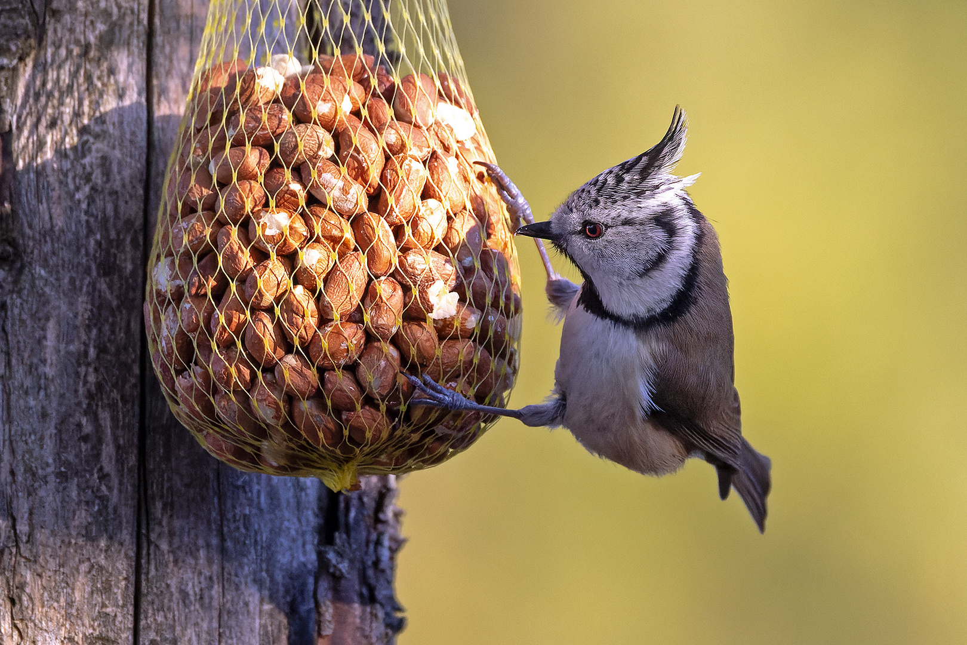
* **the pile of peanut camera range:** 289 mm
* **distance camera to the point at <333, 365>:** 288 mm
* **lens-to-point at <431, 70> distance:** 318 mm
